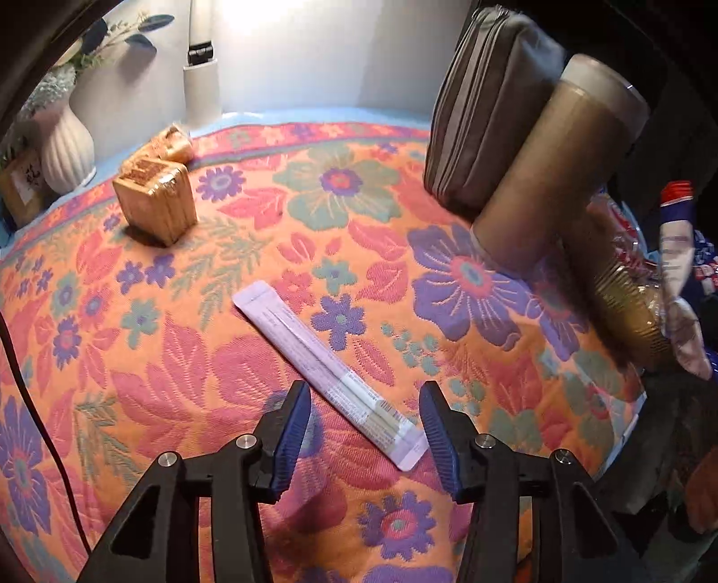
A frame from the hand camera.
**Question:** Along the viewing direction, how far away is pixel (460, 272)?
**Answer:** 20 cm

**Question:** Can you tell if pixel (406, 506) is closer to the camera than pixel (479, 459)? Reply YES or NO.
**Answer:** NO

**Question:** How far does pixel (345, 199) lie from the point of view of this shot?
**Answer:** 22 cm

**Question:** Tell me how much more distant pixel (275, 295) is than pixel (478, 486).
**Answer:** 11 cm

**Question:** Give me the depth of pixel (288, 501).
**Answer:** 11 cm

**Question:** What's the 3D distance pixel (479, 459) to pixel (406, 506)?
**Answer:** 8 cm

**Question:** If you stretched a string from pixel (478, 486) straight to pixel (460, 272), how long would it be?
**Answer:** 17 cm

